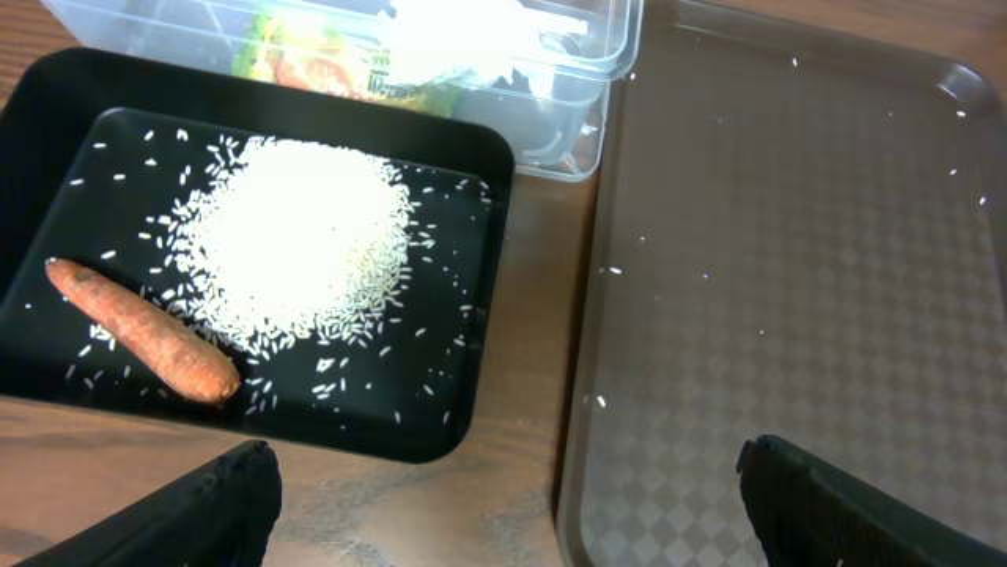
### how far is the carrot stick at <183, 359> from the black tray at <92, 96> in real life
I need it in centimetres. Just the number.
18.4

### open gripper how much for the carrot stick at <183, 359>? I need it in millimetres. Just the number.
22

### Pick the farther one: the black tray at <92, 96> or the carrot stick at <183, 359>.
black tray

